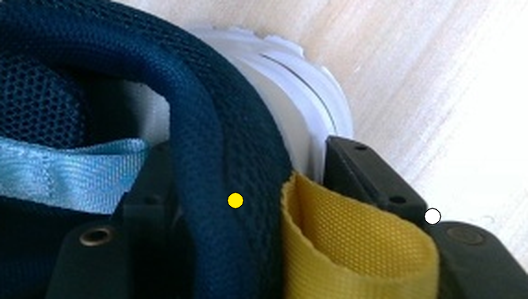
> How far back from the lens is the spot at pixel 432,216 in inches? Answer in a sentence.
The spot at pixel 432,216 appears at a camera distance of 6.7 inches.
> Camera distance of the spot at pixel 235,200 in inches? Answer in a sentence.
The scene depth at the spot at pixel 235,200 is 2.7 inches.
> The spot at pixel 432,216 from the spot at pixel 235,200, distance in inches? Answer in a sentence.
The distance from the spot at pixel 432,216 to the spot at pixel 235,200 is 4.9 inches.
